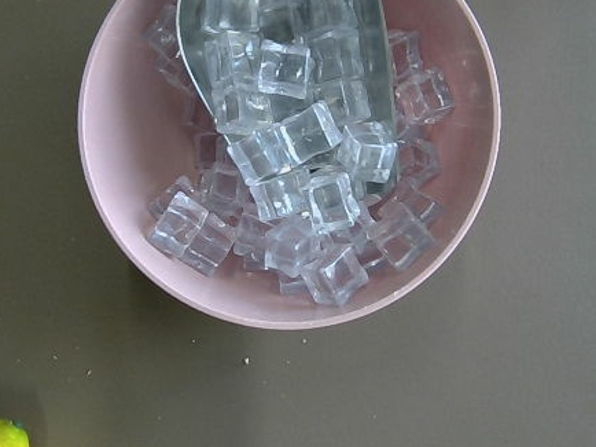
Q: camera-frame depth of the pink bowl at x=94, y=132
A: 12.2 inches
